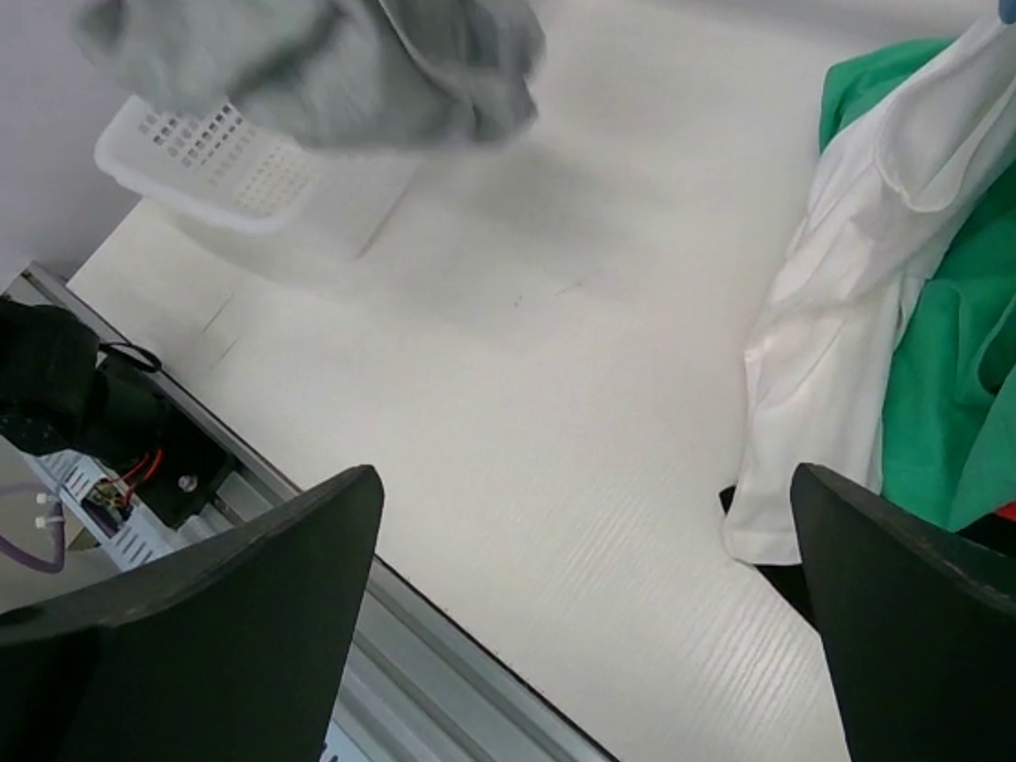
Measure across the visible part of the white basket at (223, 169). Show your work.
Actual span ≈ 25.1 cm
Edge pixels: (103, 134), (387, 210)
Span in pixels = √((387 - 103)² + (210 - 134)²) = 294 px
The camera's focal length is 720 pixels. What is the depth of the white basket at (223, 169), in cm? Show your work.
Depth = focal length · actual span / span in pixels = 720 · 25.1 / 294 = 61.5 cm
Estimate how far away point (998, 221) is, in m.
0.34
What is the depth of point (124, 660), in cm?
7.0
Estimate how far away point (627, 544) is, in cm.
43.7
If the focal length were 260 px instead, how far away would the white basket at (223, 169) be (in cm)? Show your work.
Depth = focal length · actual span / span in pixels = 260 · 25.1 / 294 = 22.2 cm
